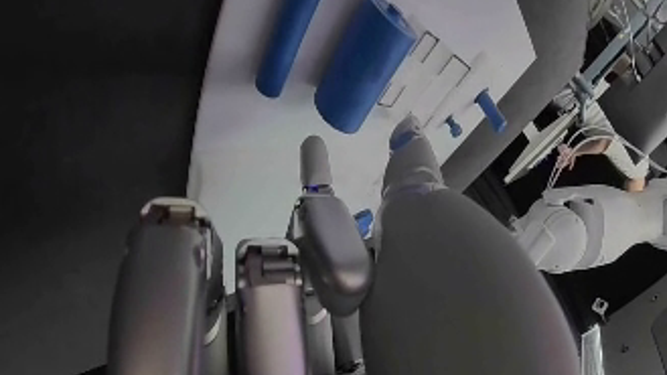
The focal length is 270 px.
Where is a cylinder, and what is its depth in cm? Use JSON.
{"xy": [378, 39], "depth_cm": 11.6}
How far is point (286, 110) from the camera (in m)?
0.156
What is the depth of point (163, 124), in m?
0.111
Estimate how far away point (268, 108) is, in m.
0.145
